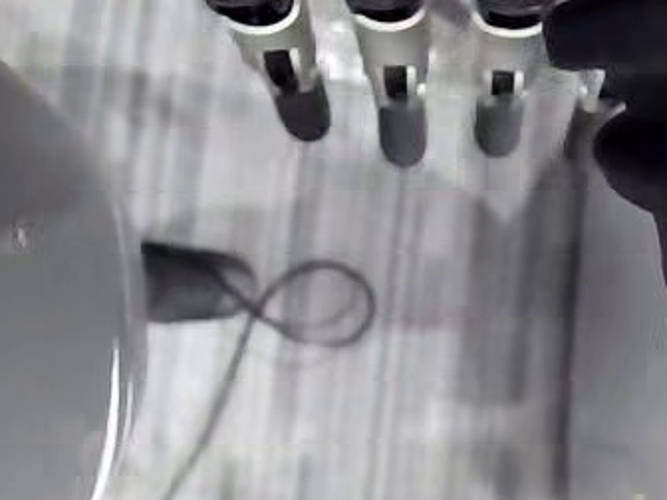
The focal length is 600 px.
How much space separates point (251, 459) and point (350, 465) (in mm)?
97

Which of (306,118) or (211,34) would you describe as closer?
(306,118)

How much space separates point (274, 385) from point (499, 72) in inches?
19.59

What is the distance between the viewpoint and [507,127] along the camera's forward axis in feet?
0.566

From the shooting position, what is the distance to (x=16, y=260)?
0.592 ft

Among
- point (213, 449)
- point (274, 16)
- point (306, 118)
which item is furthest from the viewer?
point (213, 449)

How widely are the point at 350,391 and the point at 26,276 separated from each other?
0.460m

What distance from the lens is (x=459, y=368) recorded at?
0.628 m

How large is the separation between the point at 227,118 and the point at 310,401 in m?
0.290

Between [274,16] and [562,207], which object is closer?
[274,16]

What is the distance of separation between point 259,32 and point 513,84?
6.2cm

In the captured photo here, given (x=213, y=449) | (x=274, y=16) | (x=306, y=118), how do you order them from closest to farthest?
(x=274, y=16)
(x=306, y=118)
(x=213, y=449)

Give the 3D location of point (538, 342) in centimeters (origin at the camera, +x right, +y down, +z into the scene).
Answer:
(23.1, 10.3, 64.5)

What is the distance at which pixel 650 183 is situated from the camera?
0.062 metres

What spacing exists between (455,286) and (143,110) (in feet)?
1.137

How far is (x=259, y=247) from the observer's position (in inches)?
24.23

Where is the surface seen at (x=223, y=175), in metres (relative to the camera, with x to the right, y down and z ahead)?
(-0.103, -0.070, 0.618)

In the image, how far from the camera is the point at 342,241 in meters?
0.629

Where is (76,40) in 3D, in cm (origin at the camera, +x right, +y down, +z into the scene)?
(-22.5, -18.6, 61.3)

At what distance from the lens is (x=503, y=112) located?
165mm

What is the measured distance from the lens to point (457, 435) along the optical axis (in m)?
0.619

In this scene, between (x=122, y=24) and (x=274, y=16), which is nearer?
(x=274, y=16)

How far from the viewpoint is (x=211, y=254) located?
23.96 inches
